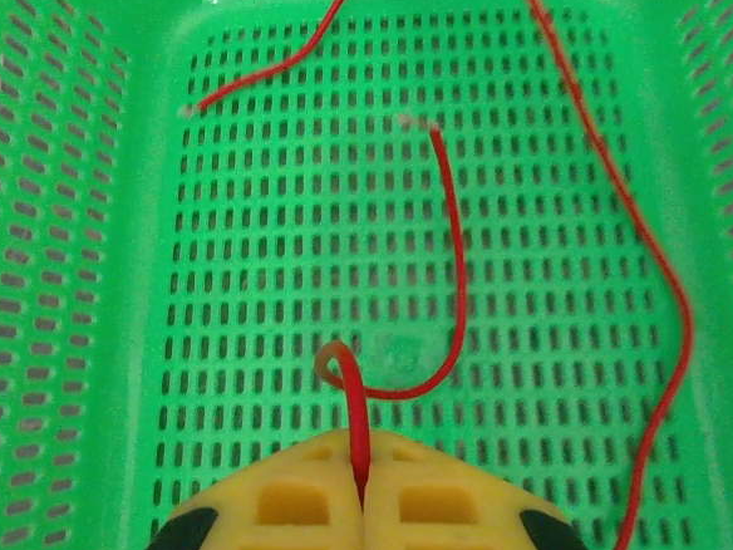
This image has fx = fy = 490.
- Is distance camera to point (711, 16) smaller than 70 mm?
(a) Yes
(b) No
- (b) No
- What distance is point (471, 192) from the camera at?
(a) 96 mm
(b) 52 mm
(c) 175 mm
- (c) 175 mm
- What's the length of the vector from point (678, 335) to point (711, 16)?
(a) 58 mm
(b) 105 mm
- (b) 105 mm
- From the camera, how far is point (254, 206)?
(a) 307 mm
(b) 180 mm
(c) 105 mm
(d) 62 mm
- (b) 180 mm
